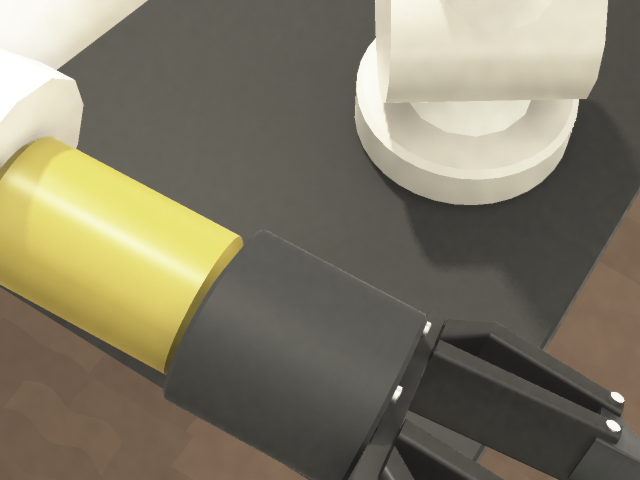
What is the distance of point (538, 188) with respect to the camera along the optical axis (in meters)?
0.683

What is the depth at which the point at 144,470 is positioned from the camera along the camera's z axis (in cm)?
156.1

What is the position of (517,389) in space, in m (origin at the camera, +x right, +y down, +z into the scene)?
(0.057, 0.043, 0.323)

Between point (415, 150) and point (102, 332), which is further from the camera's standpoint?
point (415, 150)

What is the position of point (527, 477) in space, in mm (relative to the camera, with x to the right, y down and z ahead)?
(289, 331, 1562)

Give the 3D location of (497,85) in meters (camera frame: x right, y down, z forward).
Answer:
(0.095, -0.083, 0.602)

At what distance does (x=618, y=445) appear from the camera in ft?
1.063

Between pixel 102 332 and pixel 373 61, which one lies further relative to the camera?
pixel 373 61

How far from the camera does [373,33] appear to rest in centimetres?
74.7

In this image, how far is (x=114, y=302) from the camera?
0.300m

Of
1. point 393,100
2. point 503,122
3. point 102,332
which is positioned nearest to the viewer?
point 102,332

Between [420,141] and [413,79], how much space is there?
0.069 metres

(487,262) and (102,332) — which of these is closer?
(102,332)

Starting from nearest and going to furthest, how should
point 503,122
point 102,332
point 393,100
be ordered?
point 102,332 → point 393,100 → point 503,122

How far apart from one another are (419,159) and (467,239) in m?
0.056

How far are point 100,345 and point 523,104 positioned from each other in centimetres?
28.3

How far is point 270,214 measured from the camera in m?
0.671

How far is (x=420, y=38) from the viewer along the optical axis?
0.579 m

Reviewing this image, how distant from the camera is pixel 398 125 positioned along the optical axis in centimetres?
66.3

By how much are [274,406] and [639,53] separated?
1.738ft

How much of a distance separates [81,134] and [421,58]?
23.5 centimetres

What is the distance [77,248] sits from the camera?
30.0 centimetres

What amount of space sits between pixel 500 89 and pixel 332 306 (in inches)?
13.14
